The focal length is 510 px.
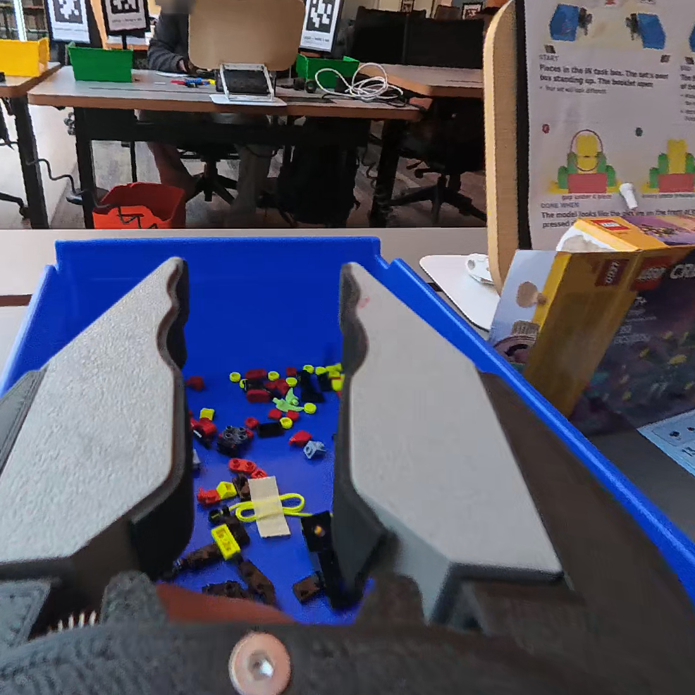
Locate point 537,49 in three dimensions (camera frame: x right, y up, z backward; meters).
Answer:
(0.127, 0.209, -0.367)

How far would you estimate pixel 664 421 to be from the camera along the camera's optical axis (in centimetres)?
40.3

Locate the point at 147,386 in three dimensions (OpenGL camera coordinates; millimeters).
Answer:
(-36, -6, -85)

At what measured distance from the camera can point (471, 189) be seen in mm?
3437

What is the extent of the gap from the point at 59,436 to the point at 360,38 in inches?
148.60

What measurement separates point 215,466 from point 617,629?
0.255 meters

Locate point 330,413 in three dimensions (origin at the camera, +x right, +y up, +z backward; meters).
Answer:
(-0.016, -0.042, -0.348)

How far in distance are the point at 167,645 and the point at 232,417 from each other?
283 mm

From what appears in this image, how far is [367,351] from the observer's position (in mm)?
100

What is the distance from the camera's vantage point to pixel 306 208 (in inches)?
92.64

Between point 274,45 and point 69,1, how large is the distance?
136.5 centimetres

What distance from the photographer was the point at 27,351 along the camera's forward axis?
0.198m

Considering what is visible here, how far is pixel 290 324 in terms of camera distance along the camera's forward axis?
0.366m

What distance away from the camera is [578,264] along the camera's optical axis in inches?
10.99

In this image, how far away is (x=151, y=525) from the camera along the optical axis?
0.068 m

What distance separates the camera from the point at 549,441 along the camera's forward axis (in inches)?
3.41
